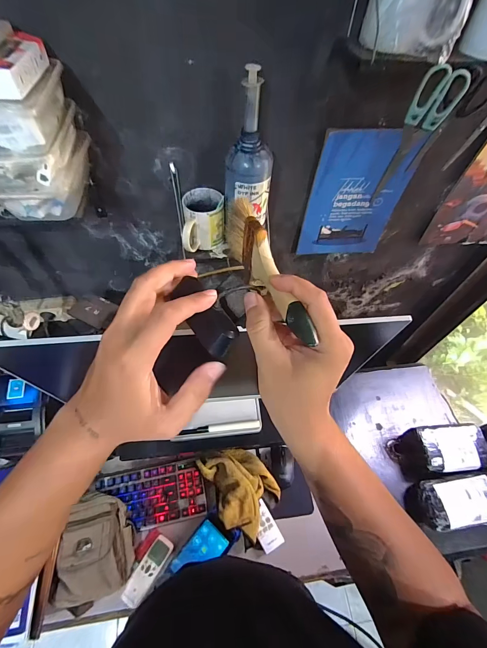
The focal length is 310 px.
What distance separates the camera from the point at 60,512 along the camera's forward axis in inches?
10.47

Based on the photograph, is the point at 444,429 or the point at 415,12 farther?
the point at 444,429

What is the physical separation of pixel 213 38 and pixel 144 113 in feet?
0.493

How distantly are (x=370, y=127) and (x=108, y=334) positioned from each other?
1.976ft

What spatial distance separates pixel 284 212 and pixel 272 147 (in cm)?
16.1

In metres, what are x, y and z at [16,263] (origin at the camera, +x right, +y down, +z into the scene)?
(-0.527, -0.142, 0.711)

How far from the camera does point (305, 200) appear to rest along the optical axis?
0.680 metres

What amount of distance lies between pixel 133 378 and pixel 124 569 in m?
0.656

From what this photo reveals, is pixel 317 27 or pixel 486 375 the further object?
pixel 486 375

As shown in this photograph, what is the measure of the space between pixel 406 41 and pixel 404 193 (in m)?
0.332

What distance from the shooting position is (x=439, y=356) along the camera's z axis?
1636 mm

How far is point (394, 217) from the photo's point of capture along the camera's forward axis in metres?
0.742

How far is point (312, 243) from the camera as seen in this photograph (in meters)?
0.764

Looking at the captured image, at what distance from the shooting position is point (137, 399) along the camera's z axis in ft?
0.783

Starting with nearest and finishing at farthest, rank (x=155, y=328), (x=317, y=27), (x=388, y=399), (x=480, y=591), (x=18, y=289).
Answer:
(x=155, y=328), (x=317, y=27), (x=18, y=289), (x=388, y=399), (x=480, y=591)

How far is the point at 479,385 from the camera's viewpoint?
1746mm

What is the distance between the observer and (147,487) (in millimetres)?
738

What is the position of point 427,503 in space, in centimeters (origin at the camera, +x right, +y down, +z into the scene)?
(47.2, 46.2, 78.9)

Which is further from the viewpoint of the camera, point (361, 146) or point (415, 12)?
point (361, 146)

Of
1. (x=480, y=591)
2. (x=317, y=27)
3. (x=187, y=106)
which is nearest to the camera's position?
(x=317, y=27)

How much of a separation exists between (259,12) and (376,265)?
63.9cm

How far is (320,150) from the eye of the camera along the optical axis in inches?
22.97

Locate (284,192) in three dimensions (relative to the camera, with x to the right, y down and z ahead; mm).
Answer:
(88, -283, 659)
